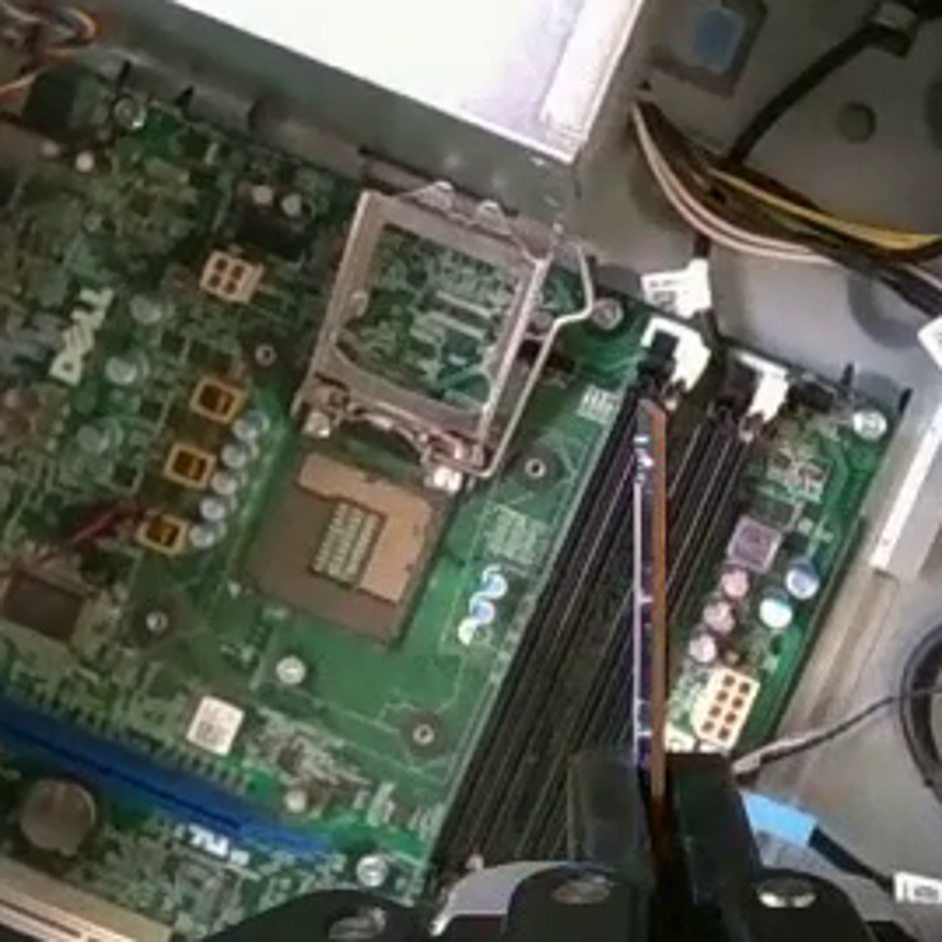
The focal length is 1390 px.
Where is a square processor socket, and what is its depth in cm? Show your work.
Position in the image: (348, 541)
Edge pixels: (268, 514), (425, 575)
Size in the image = √((425 - 268)² + (575 - 514)²) = 168 px
Physical size ≈ 4.3 cm
Distance = focal length · physical size / size in the image = 1390 · 4.3 / 168 = 35.6 cm
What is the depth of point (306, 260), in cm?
35.1
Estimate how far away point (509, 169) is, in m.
0.25
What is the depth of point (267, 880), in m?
0.36
